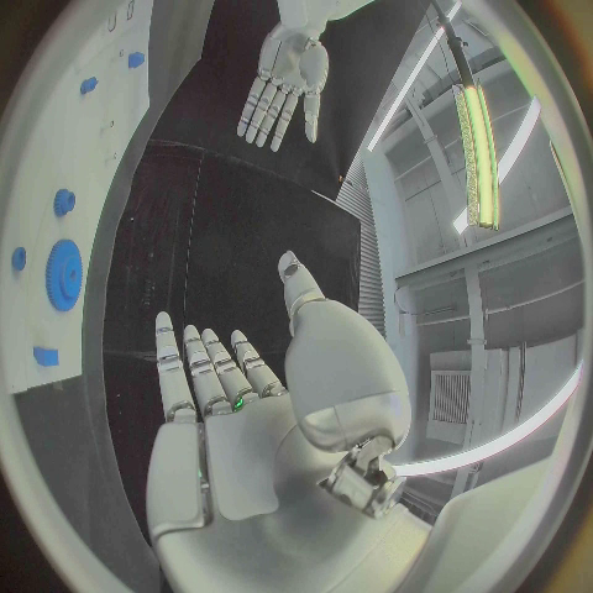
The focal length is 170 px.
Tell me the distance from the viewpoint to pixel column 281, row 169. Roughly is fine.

Roughly 835 mm from the viewpoint.

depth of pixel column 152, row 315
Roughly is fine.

Depth: 564 mm.

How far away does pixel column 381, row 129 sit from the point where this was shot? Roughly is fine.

1514 mm from the camera.

